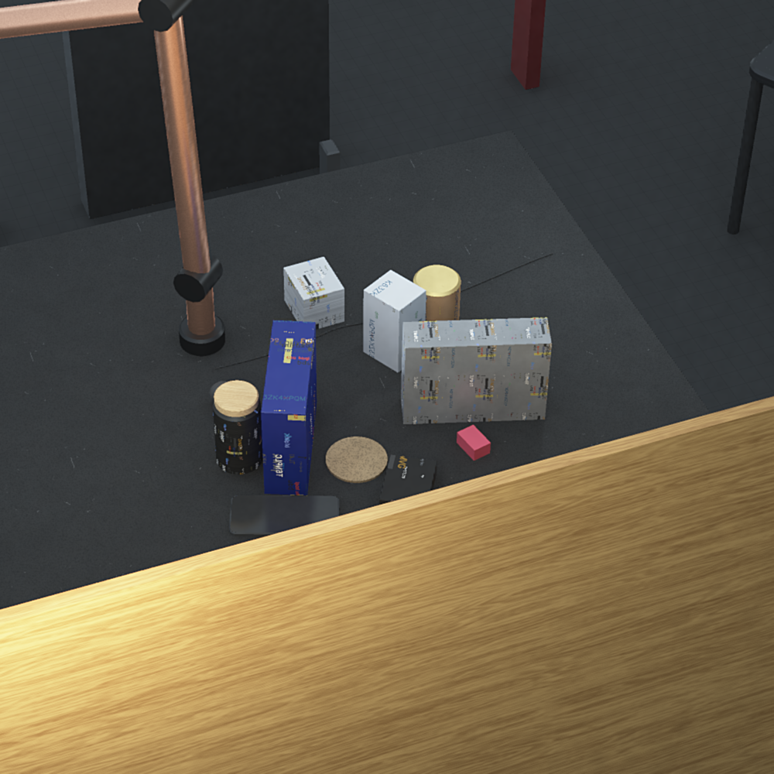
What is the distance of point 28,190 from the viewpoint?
194.31 inches

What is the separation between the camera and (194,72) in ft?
15.381

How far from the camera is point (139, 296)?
3.401m

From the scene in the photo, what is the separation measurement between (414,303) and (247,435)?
35.2 centimetres

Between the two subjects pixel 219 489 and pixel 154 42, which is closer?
pixel 219 489

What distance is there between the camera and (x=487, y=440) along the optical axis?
3.144 meters

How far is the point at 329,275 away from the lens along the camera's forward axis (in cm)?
333.5

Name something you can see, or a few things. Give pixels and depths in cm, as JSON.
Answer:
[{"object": "coaster", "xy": [356, 460], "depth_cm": 313.6}, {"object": "phone", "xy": [278, 513], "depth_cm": 305.0}]

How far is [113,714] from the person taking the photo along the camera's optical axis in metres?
2.627

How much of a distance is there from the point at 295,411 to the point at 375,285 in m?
0.338

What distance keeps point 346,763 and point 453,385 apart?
60.0 cm

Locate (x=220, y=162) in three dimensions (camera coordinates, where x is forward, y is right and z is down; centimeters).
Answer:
(488.6, -38.6, -52.3)

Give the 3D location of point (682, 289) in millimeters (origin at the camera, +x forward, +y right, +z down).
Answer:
(4710, 662, -220)

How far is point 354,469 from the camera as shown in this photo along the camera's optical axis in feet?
10.242

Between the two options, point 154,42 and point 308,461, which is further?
point 154,42

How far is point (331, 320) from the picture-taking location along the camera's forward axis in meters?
3.348

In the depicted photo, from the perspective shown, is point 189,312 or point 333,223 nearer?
point 189,312

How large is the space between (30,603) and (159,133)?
2.451m
